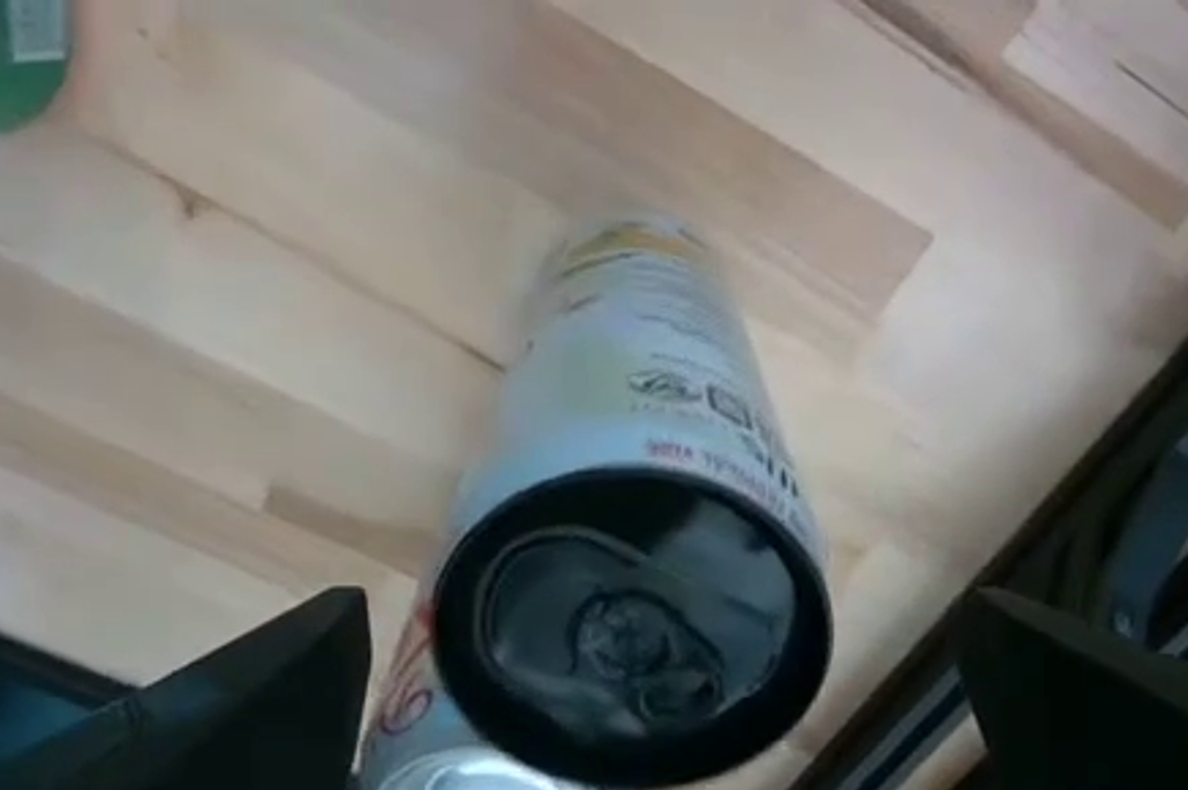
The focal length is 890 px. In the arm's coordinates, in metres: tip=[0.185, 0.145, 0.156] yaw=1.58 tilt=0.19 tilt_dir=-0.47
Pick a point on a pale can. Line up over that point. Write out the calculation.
Pale can: at (608, 407)
Spot straight below the gripper: (687, 577)
Offset right in the image ≈ -0.012 m
Offset up in the image ≈ 0.018 m
Image right, in the arm's axes = (cos(yaw), sin(yaw)) = (cos(1.58), sin(1.58)) = (-0.009, 1.000)
Image up, in the arm's axes = (-sin(yaw), cos(yaw)) = (-1.000, -0.009)
Move = offset right · image right + offset up · image up = -0.012 · (-0.009, 1.000) + 0.018 · (-1.000, -0.009) = (-0.018, -0.012) m
New position = tip + move = (0.185, 0.145) + (-0.018, -0.012) = (0.167, 0.133) m
Length of the move = √((-0.018)² + (-0.012)²) = 0.022 m
Lined up before the move (within 0.02 m)? 0.022 ≥ 0.02, so no
